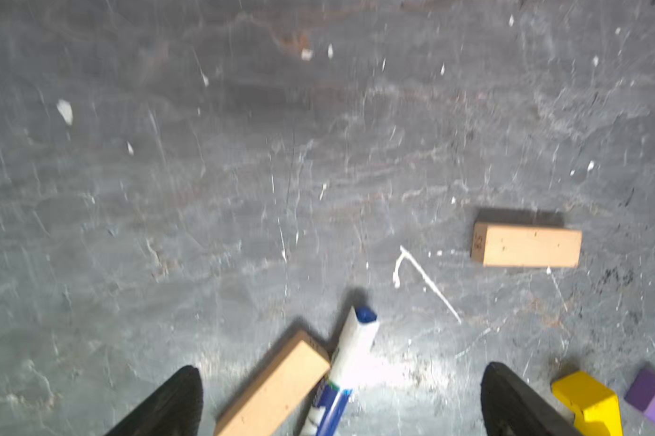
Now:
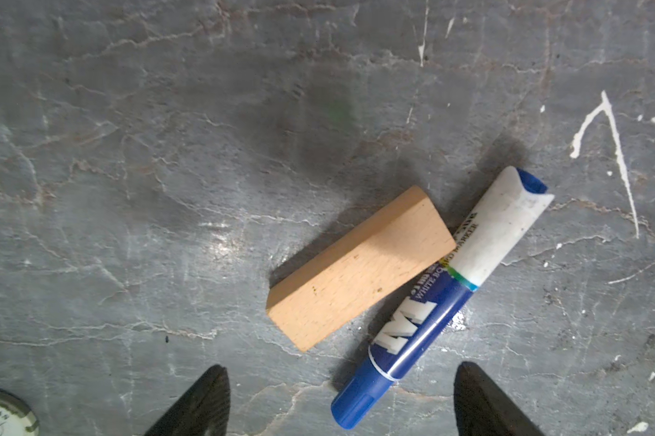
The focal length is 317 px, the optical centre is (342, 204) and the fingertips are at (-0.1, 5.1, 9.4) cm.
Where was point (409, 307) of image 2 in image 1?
[312, 413]
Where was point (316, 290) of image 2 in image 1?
[243, 419]
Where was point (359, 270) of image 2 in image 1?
[269, 398]
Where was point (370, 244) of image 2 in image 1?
[272, 380]
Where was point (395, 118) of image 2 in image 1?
[277, 294]
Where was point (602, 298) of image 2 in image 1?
[455, 369]
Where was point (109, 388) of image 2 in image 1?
out of view
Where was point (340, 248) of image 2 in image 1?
[256, 385]
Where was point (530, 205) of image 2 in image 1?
[364, 332]
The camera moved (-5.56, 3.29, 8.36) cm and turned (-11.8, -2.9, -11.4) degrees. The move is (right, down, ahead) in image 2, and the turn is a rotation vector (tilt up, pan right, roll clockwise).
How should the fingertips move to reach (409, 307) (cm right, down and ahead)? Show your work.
Same point in image 1: (312, 413)
Lens distortion: small
Corrected for the turn = (312, 413) rotated by (11.8, 2.9, 11.4) degrees = (300, 322)
Parallax in x = 300 - 409 = -109 px
Pixels from centre = 300 - 342 = -42 px
Depth = (focal length × move right - pixels from centre × move ahead) / parallax = (317 × (-5.56) - (-42) × 8.36) / (-109) = (-1762.52 - (-351.12)) / (-109) = -1411.4 / (-109) = 12.9 cm
Right of the camera ≈ 2.7 cm
Down from the camera ≈ 3.9 cm
From the fingertips = (right, down, depth) - fingertips = (2.7, 3.9, 12.9) - (-0.1, 5.1, 9.4) = (2.8, -1.2, 3.5) cm
Between the fingers? no
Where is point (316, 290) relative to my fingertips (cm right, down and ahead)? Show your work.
Same point in image 1: (243, 419)
Lens distortion: small
Corrected for the turn = (243, 419) rotated by (11.8, 2.9, 11.4) degrees = (239, 314)
Parallax in x = 239 - 316 = -77 px
Pixels from centre = 239 - 342 = -103 px
Depth = (focal length × move right - pixels from centre × move ahead) / parallax = (317 × (-5.56) - (-103) × 8.36) / (-77) = (-1762.52 - (-861.08)) / (-77) = -901.44 / (-77) = 11.7 cm
Right of the camera ≈ -1.0 cm
Down from the camera ≈ 3.0 cm
From the fingertips = (right, down, depth) - fingertips = (-1.0, 3.0, 11.7) - (-0.1, 5.1, 9.4) = (-0.9, -2.1, 2.3) cm
Between the fingers? no
